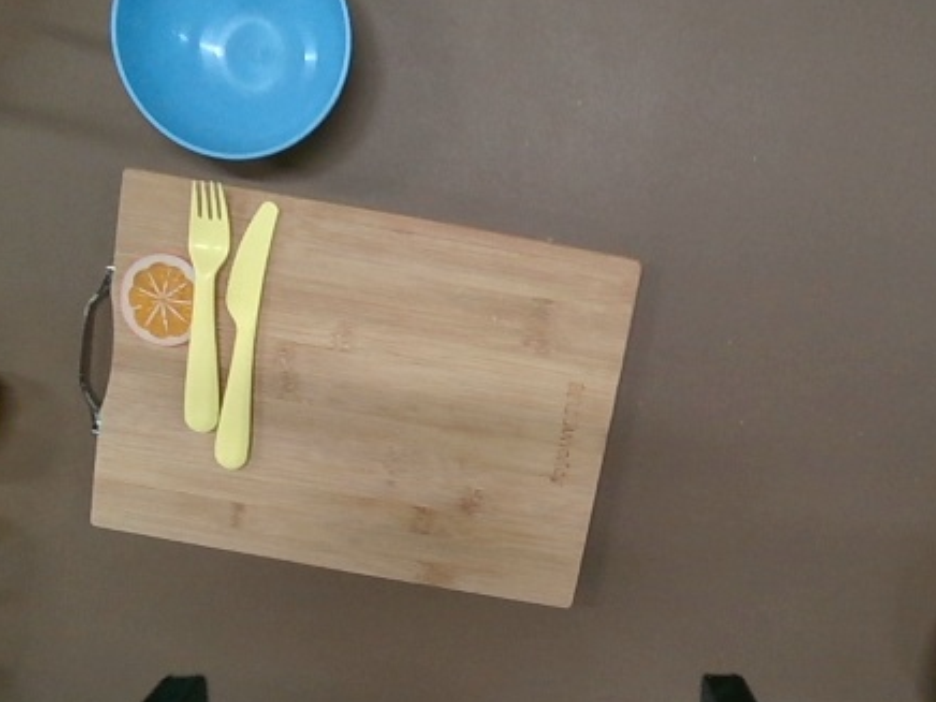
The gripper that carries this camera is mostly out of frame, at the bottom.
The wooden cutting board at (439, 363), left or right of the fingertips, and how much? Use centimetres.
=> 3.5 cm left.
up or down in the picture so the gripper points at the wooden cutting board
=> Up.
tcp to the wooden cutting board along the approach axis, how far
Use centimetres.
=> 37.5 cm.
